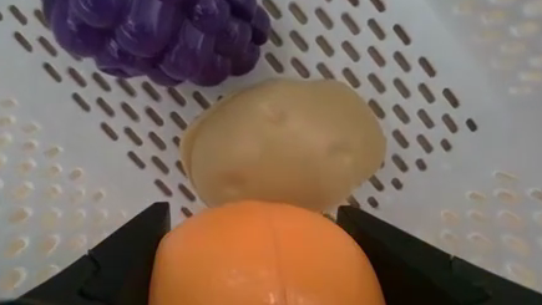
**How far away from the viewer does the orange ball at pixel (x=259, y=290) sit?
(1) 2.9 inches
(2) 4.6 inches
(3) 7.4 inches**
(1)

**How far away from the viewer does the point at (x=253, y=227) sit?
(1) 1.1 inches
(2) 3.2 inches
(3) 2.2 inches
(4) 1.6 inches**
(2)

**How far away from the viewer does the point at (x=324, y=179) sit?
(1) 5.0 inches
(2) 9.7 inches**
(1)

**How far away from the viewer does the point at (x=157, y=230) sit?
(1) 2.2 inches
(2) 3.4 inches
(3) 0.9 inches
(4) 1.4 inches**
(2)

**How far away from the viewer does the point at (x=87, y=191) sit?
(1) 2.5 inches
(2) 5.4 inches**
(2)

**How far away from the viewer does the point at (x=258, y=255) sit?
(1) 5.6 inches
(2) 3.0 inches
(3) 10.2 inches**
(2)

